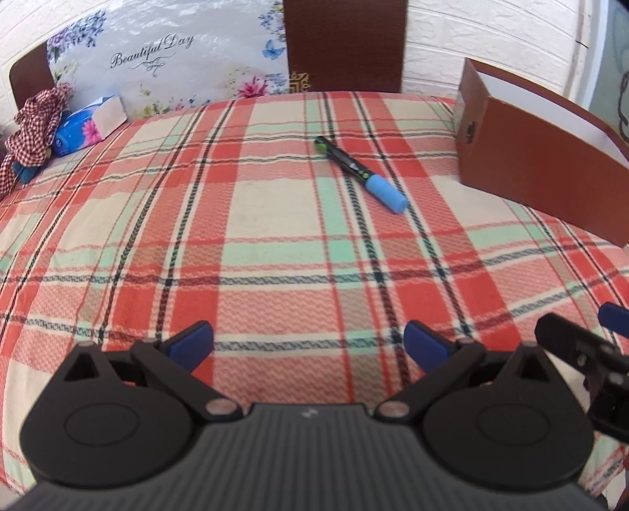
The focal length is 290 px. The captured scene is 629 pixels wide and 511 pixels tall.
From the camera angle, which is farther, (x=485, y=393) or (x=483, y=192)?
(x=483, y=192)

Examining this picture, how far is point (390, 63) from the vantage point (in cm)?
41.8

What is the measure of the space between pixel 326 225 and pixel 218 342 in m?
0.123

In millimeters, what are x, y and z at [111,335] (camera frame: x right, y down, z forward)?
(-136, 57, 165)

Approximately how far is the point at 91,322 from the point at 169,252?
3.37 inches

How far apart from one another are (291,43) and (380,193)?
0.337 m

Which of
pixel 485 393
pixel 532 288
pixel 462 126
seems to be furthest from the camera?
pixel 462 126

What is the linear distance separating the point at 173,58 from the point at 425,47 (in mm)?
453

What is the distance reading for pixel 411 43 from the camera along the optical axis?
40.8 centimetres

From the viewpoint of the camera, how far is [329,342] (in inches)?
6.54

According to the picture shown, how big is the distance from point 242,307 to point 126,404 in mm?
131

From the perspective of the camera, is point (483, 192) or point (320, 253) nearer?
point (320, 253)

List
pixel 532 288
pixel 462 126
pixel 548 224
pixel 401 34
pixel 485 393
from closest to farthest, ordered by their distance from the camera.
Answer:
pixel 485 393 → pixel 532 288 → pixel 548 224 → pixel 462 126 → pixel 401 34

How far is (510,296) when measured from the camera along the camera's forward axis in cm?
17.9

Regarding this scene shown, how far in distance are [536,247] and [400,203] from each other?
5.55 inches

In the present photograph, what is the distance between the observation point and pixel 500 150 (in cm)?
22.4

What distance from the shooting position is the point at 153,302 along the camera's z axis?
0.185m

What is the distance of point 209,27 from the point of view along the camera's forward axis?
1.154 ft

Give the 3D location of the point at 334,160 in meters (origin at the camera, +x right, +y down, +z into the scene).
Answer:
(0.029, -0.098, 0.298)

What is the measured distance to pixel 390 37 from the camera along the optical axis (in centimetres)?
38.2

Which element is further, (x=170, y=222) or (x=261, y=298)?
(x=170, y=222)

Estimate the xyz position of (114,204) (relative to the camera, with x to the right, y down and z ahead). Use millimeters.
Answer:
(-209, -53, 264)

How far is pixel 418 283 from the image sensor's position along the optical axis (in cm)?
19.4
